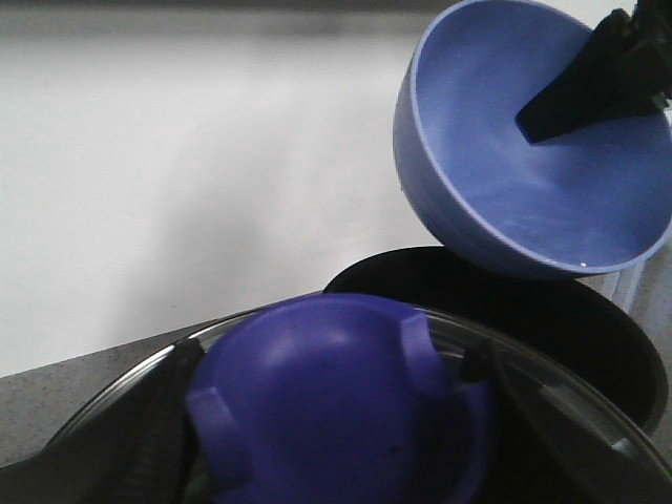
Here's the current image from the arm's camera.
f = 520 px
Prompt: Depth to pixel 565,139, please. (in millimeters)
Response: 306 mm.

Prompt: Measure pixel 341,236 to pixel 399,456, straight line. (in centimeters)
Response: 44.6 cm.

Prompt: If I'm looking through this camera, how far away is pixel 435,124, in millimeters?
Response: 298 mm.

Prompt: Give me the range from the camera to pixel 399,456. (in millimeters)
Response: 92 mm.

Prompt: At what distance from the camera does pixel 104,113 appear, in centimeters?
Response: 38.2 cm.

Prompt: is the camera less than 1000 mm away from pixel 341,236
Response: Yep.

